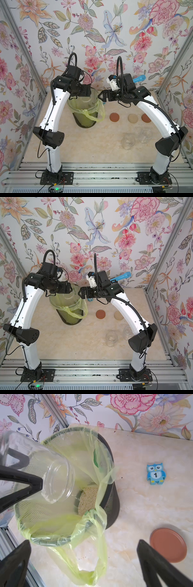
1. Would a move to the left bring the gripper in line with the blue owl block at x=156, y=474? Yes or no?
No
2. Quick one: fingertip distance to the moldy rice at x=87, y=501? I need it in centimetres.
33.1 centimetres
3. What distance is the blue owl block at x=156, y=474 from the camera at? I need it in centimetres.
37.0 centimetres
